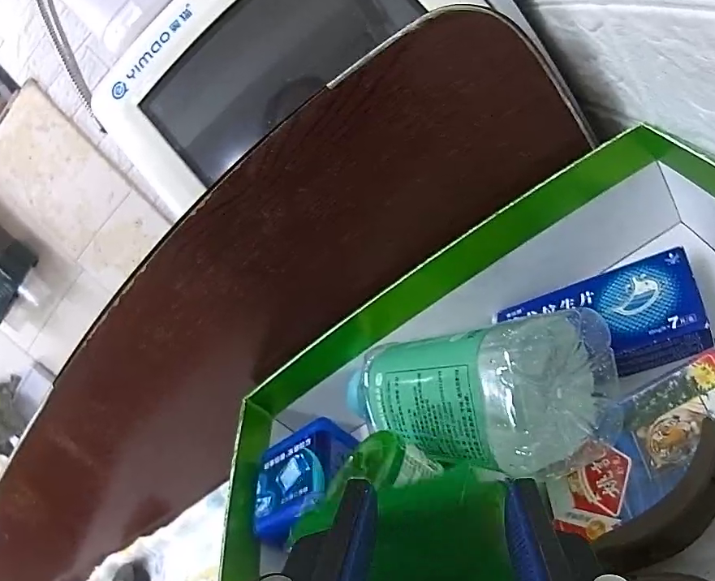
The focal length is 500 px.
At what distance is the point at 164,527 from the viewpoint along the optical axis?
1.247 ft

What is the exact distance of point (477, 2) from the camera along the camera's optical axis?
23.8 cm

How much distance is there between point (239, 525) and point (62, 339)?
0.871m

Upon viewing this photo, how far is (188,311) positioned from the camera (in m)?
0.280

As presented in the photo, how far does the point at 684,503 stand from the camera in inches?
4.55

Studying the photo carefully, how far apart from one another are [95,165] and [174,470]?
617 mm

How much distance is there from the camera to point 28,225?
2.558ft

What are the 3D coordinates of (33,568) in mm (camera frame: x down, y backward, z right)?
(305, -441, -411)

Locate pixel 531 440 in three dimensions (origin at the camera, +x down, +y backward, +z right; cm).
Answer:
(4.7, -14.7, 5.5)

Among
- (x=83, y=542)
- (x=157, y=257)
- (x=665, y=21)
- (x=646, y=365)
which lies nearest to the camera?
(x=665, y=21)

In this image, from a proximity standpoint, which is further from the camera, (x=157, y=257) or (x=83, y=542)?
(x=83, y=542)

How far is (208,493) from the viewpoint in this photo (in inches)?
14.06

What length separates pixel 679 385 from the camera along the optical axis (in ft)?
0.524

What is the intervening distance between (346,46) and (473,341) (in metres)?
0.185

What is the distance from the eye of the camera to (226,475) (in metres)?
0.347

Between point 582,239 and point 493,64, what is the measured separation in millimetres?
102

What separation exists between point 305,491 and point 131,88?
0.256m

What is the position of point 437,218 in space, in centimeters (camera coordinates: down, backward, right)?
(-3.8, -25.5, 4.1)

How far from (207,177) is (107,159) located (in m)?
0.592

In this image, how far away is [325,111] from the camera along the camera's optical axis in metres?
0.229

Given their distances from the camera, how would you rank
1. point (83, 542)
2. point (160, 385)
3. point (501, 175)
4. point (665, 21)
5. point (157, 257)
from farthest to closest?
point (83, 542) > point (160, 385) > point (157, 257) > point (501, 175) > point (665, 21)

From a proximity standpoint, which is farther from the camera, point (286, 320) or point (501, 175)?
point (286, 320)

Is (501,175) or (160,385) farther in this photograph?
(160,385)
